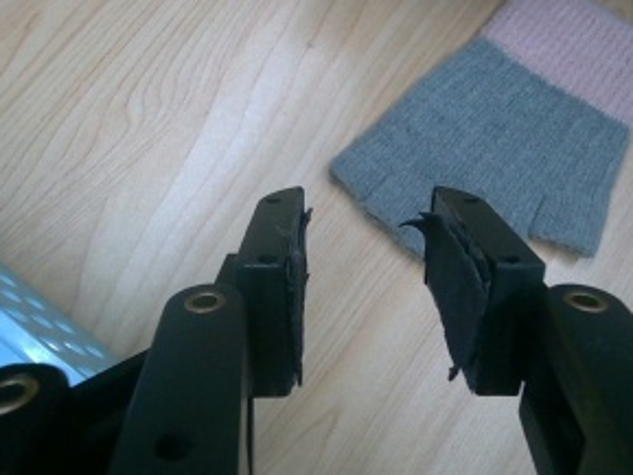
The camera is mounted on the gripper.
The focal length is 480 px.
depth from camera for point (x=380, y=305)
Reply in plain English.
Around 19.8 centimeters.
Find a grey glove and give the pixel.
(x=511, y=138)
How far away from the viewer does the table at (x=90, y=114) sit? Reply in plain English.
I'd say 22.4 centimeters.
